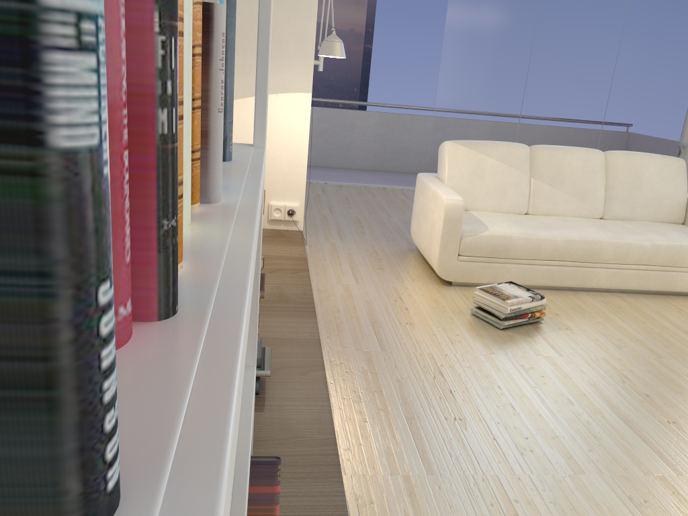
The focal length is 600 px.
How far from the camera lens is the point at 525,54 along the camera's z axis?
649 cm

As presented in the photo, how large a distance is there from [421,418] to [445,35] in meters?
5.09

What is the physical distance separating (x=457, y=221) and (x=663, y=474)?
189cm

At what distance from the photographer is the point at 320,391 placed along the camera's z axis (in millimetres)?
2102

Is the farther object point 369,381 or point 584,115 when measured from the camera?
point 584,115

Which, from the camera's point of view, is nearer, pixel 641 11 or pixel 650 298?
pixel 650 298

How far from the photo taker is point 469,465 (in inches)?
80.1

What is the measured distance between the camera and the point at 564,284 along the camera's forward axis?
12.6 feet

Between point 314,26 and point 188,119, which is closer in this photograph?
point 188,119

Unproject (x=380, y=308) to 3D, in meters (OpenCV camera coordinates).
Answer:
(0.20, 0.28, 3.33)

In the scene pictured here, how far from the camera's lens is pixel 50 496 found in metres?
0.19

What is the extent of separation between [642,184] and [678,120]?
3280 millimetres

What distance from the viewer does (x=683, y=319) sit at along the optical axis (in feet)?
11.7

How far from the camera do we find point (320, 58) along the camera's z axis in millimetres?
3956

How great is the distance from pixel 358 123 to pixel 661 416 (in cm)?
578

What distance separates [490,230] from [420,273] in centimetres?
55

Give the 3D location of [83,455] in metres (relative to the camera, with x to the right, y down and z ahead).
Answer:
(-0.08, 0.06, 0.19)

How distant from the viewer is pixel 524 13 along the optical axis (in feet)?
20.9

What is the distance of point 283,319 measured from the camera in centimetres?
267

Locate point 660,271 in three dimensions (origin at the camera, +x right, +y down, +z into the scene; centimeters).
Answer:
(207, 9, 391)

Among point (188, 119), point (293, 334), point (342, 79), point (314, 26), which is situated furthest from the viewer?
point (342, 79)

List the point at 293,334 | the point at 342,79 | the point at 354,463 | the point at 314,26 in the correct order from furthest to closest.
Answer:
the point at 342,79 → the point at 314,26 → the point at 293,334 → the point at 354,463

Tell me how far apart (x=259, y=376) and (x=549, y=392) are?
51.4 inches
